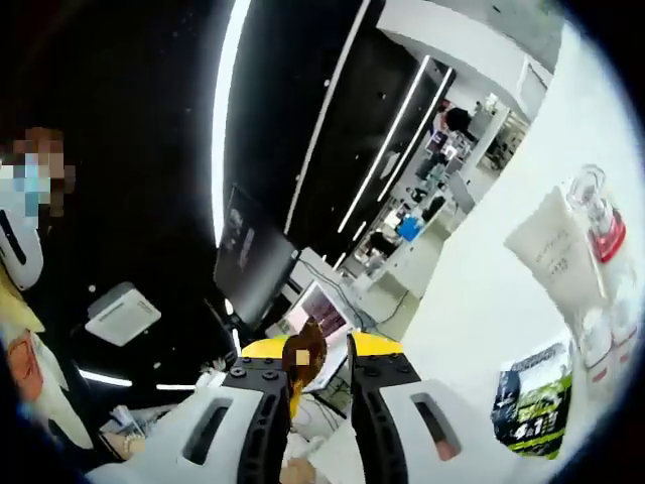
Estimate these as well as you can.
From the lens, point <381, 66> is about 2.61 m away.
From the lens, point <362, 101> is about 3.03 m away.
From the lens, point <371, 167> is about 4.75 m away.
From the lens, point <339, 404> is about 1.80 m away.
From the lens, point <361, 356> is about 0.08 m away.
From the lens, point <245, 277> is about 0.83 m away.
